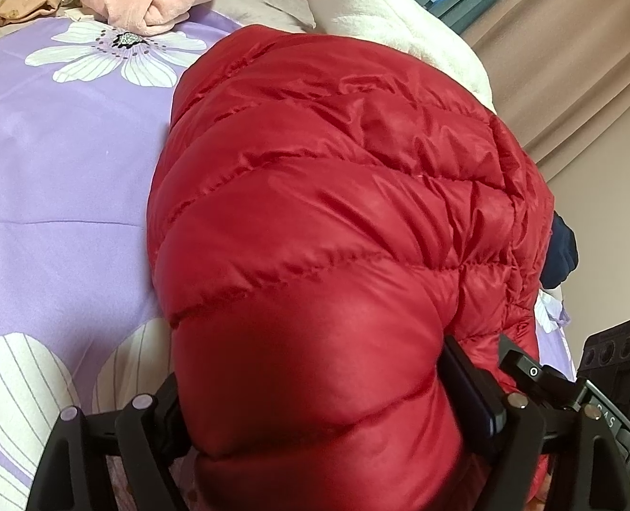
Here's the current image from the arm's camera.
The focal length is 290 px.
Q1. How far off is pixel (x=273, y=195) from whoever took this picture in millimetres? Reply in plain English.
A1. The range from the camera to pixel (x=273, y=195) is 71 mm.

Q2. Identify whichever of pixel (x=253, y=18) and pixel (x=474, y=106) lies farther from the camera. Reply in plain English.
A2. Of pixel (x=253, y=18) and pixel (x=474, y=106), the one with the larger depth is pixel (x=253, y=18).

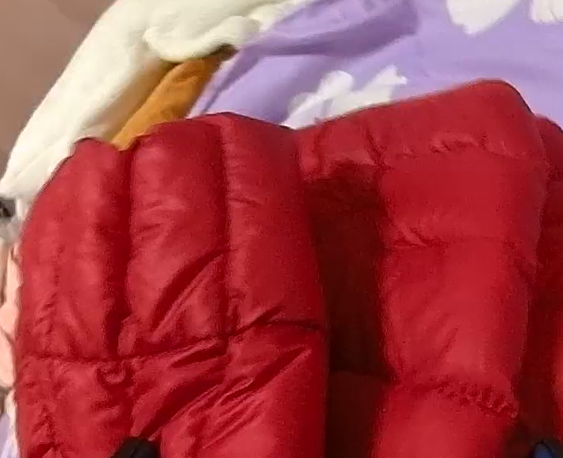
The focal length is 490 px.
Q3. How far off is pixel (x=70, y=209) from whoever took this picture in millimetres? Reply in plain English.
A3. The range from the camera to pixel (x=70, y=209) is 136 mm.

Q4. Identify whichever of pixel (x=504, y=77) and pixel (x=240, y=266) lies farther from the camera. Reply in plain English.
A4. Of pixel (x=504, y=77) and pixel (x=240, y=266), the one with the larger depth is pixel (x=504, y=77).

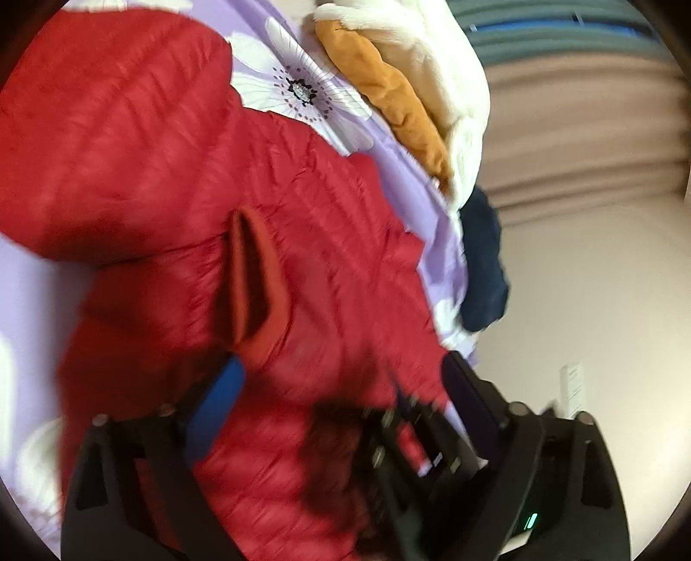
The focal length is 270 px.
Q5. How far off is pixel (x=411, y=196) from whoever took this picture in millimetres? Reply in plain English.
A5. The range from the camera to pixel (x=411, y=196) is 389 mm.

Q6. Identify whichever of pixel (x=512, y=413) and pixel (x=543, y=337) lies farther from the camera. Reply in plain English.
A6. Of pixel (x=512, y=413) and pixel (x=543, y=337), the one with the larger depth is pixel (x=543, y=337).

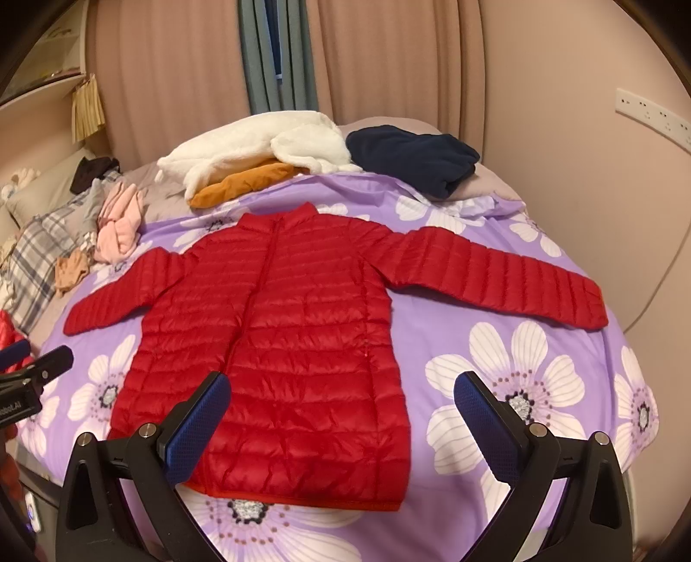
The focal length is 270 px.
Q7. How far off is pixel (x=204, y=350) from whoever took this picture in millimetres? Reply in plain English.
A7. The range from the camera to pixel (x=204, y=350) is 300 mm.

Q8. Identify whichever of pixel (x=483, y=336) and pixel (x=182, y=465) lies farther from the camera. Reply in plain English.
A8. Of pixel (x=483, y=336) and pixel (x=182, y=465), the one with the larger depth is pixel (x=483, y=336).

